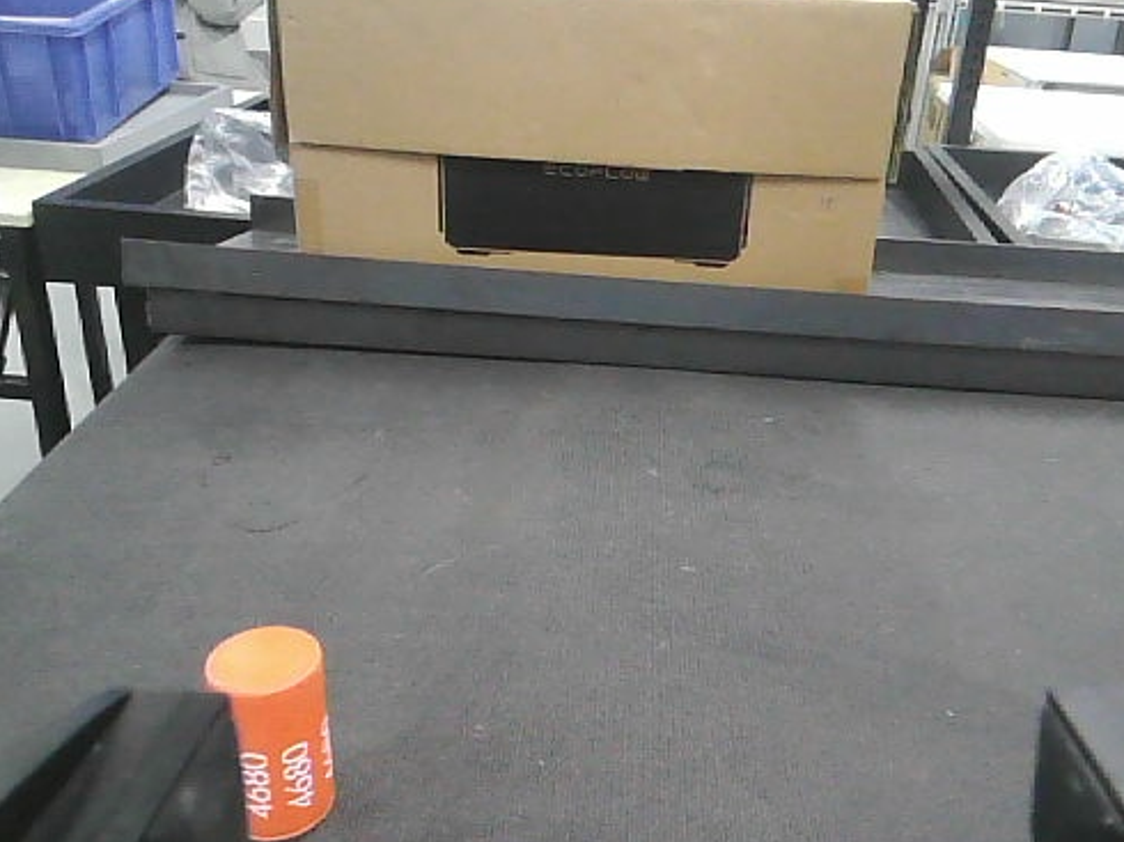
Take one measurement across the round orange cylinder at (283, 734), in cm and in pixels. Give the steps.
Real size ≈ 9.0 cm
Opposite edges: (254, 628), (310, 829)
Size in pixels = √((310 − 254)² + (829 − 628)²) = 209 px
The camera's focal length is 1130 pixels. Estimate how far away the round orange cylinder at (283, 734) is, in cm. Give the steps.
Distance = focal length × real size / size in pixels = 1130 × 9.0 / 209 = 48.7 cm
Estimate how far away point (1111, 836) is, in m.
0.092
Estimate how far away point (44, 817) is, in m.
0.092
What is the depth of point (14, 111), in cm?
147.6
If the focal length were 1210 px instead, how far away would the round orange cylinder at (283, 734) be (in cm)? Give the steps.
Distance = focal length × real size / size in pixels = 1210 × 9.0 / 209 = 52.1 cm
